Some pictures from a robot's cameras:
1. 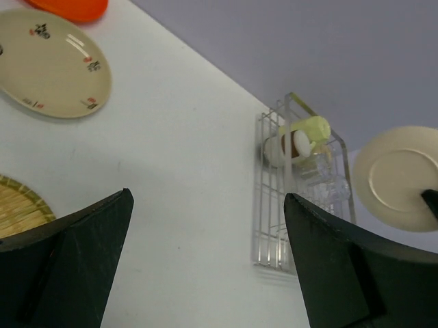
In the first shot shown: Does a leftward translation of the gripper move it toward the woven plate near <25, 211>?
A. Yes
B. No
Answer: A. Yes
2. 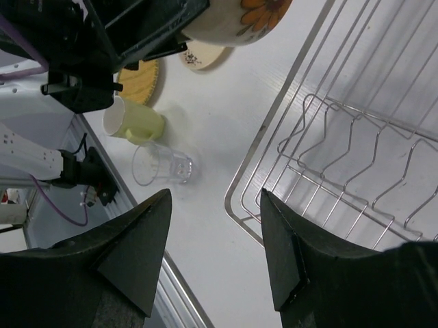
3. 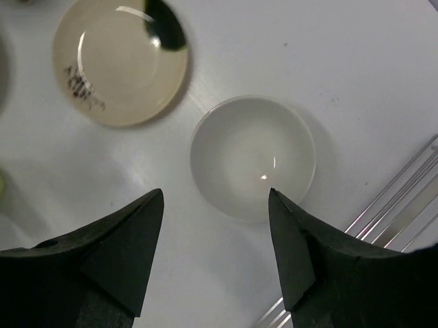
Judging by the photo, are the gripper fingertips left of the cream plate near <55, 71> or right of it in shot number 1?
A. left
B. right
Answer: B. right
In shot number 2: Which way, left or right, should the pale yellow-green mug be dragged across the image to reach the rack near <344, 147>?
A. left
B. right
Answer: B. right
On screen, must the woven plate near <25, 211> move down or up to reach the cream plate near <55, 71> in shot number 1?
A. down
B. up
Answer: B. up
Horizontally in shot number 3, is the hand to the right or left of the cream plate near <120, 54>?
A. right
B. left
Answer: A. right
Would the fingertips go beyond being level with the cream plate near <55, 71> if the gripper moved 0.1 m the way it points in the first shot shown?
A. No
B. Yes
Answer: A. No
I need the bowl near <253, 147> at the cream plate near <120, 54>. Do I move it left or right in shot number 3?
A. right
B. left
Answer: B. left
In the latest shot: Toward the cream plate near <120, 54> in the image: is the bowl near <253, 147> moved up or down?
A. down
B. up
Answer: B. up
